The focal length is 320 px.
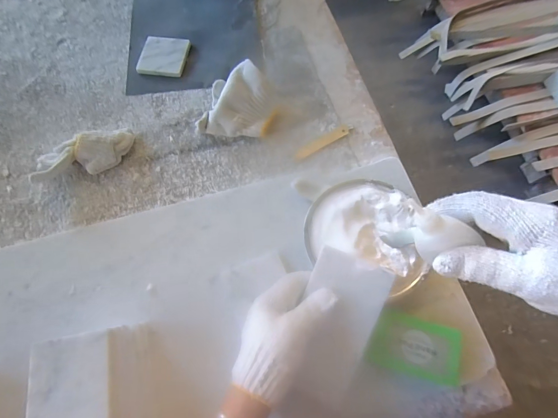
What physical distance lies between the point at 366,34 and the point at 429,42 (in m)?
0.362

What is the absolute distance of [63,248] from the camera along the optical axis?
416 mm

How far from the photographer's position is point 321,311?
1.035ft

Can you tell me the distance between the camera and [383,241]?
0.387 m

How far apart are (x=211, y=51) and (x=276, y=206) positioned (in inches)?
12.30

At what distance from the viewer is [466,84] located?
4.487 ft

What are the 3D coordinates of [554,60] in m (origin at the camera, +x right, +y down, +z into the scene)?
(1.086, -0.588, 1.318)

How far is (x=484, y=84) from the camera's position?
130.8 centimetres

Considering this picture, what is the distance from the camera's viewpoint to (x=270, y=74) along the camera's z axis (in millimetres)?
523

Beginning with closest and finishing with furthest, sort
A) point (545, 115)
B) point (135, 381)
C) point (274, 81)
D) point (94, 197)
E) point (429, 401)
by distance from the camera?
point (135, 381), point (429, 401), point (94, 197), point (274, 81), point (545, 115)

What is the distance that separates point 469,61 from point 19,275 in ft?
5.269

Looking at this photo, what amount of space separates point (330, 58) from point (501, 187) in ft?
3.954

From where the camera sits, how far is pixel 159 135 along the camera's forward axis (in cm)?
49.0

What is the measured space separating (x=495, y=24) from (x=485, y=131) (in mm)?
446

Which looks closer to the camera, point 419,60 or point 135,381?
point 135,381

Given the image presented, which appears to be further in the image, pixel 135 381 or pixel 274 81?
pixel 274 81

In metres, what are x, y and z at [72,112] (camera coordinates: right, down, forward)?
(-0.339, -0.159, 0.505)

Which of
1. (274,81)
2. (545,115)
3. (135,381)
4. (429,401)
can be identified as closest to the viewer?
(135,381)

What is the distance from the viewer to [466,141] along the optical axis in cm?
143.2

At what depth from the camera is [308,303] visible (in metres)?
0.321

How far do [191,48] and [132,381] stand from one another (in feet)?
1.675

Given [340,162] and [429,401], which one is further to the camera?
[340,162]

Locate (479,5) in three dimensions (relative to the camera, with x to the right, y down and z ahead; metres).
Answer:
(0.885, -0.906, 1.459)
